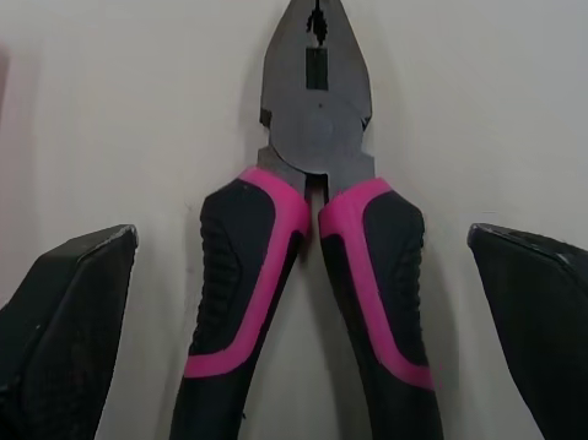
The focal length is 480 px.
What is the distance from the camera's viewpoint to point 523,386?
0.09 meters

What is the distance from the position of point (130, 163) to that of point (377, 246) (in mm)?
65

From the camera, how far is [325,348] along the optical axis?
11.0 centimetres

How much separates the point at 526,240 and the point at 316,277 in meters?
0.05

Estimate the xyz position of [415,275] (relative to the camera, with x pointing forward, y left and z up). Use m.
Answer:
(0.100, -0.024, -0.011)

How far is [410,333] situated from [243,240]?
37mm

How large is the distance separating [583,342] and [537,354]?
12 millimetres

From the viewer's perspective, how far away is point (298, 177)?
0.11 m

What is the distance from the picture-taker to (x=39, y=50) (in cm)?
12.6

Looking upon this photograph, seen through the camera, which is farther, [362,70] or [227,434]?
[362,70]

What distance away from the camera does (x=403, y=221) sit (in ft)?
0.33

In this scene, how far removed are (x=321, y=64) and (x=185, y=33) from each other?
4.4 centimetres

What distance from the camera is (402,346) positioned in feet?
0.30

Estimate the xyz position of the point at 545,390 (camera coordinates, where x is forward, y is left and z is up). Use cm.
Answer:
(8.0, -4.0, -2.7)

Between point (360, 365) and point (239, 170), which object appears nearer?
point (360, 365)

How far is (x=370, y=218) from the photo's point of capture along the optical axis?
0.327 feet

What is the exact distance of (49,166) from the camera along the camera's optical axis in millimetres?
117

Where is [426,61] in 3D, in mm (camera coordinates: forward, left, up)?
(137, -38, 45)

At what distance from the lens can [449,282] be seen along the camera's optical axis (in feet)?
0.38

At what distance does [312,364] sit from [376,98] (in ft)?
0.23

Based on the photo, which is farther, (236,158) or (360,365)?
(236,158)
